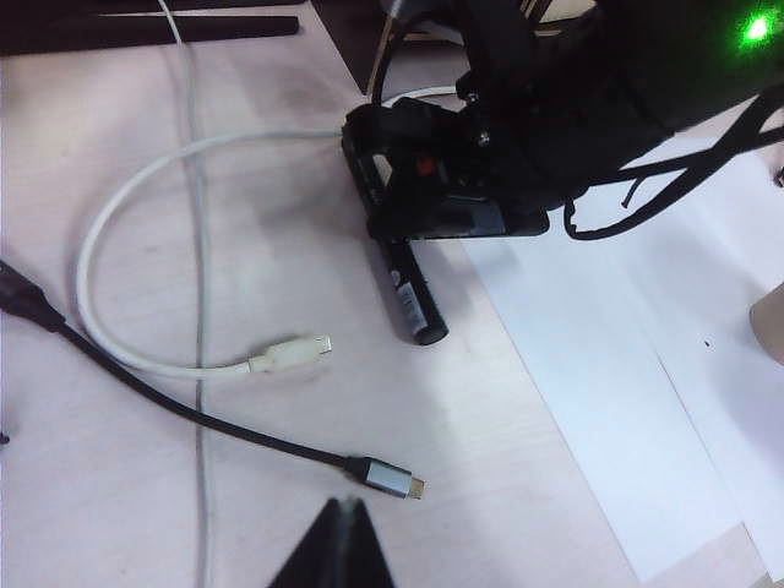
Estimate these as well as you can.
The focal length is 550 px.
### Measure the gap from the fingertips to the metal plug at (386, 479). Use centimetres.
15.5cm

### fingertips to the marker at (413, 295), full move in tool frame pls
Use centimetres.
right by 1.3cm, down by 5.9cm, forward by 18.5cm

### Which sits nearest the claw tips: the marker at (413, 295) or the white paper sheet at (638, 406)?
the marker

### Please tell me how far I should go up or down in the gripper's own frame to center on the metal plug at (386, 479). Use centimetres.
down by 11.0cm

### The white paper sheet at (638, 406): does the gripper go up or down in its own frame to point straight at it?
down

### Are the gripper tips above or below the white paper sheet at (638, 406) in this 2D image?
below

